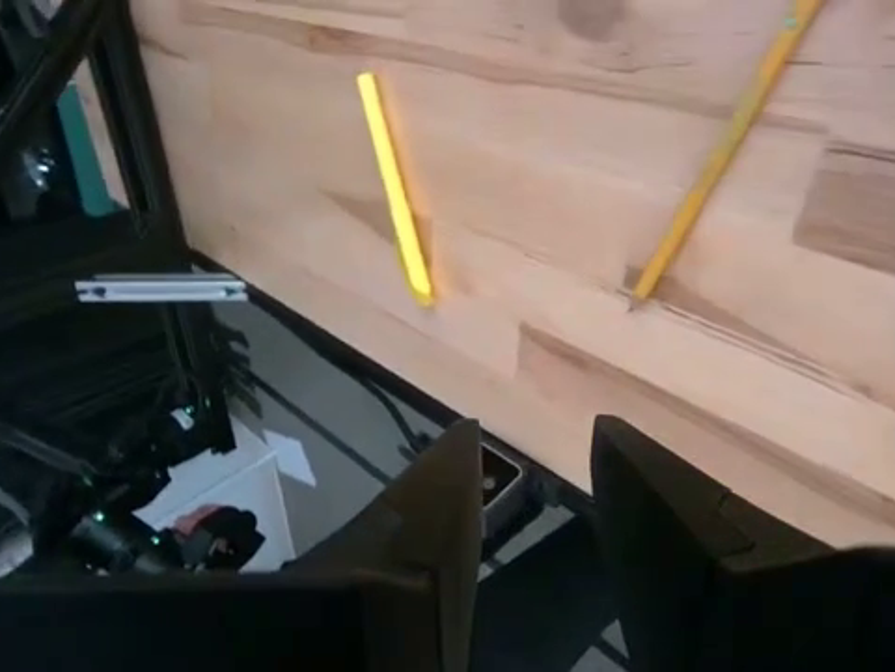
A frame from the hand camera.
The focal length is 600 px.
<question>Looking at the wrist camera feed, what's the up/down separation between the pencil located at [716, 159] and the gripper's pointing line? [m]</question>
<answer>It's 0.039 meters up.</answer>
<question>What left-right shift would put the TCP in line with the pencil located at [716, 159]? [m]</question>
<answer>Something like 0.081 meters right.</answer>
<question>How far should the end effector advance along its axis to be level with the pencil located at [716, 159]? [m]</question>
<answer>0.141 meters more.</answer>
